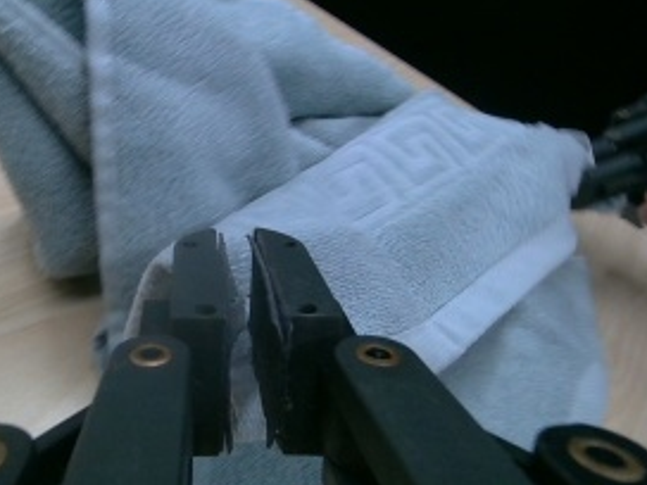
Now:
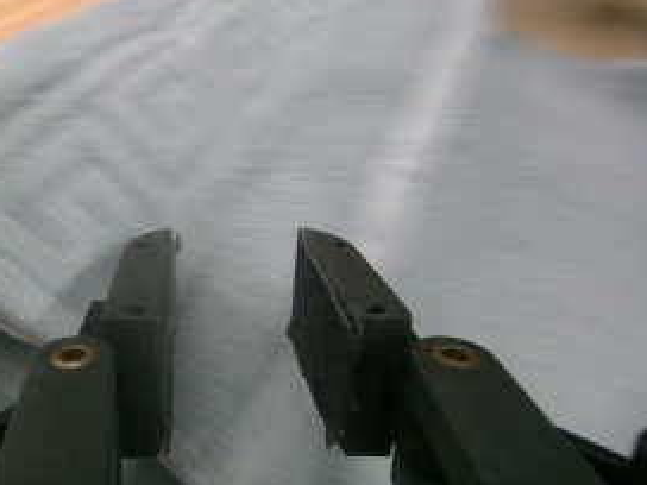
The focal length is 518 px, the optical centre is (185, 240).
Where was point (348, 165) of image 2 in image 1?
hidden
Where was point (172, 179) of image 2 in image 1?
hidden
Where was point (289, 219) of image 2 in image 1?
hidden
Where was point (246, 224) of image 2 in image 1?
hidden
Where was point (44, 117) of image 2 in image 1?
hidden
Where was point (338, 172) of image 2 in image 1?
hidden
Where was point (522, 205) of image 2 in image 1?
hidden
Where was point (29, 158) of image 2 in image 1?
hidden
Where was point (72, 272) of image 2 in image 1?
hidden
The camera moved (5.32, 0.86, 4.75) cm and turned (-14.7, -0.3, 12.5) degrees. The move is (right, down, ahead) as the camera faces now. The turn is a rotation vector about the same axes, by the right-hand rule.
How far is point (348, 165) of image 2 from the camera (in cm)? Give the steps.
Same point in image 1: hidden, so can't triangulate
Depth ~ 19.3 cm
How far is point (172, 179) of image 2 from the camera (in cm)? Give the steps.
Same point in image 1: hidden, so can't triangulate
Depth ~ 17.4 cm
